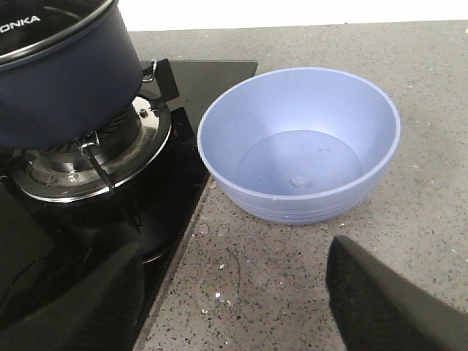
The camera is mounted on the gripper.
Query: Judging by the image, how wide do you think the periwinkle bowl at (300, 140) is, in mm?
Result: Approx. 135 millimeters.
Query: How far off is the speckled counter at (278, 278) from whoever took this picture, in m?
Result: Approx. 0.262 meters.
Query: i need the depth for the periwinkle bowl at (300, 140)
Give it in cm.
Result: Approx. 33.6 centimeters.
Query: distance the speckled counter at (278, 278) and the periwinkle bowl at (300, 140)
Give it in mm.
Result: Approx. 133 millimeters.
